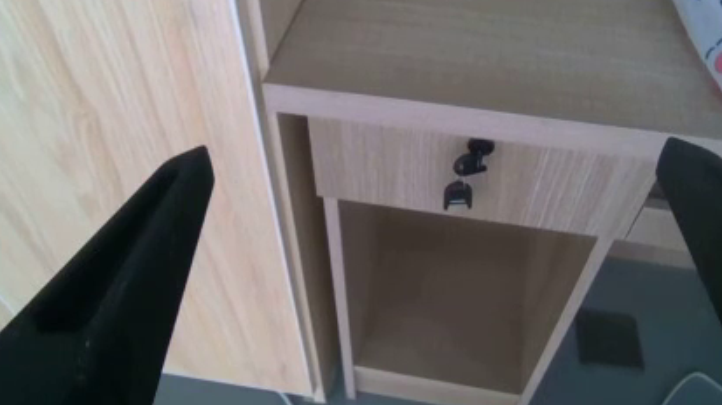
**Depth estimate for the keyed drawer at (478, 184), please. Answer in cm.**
Approx. 50.4 cm

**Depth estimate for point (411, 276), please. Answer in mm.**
Approx. 1012 mm

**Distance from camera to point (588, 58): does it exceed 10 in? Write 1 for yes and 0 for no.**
1

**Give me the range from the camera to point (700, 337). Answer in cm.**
Approx. 107.3 cm

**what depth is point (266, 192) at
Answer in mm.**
Approx. 560 mm

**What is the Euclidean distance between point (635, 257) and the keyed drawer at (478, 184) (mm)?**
Approx. 828 mm

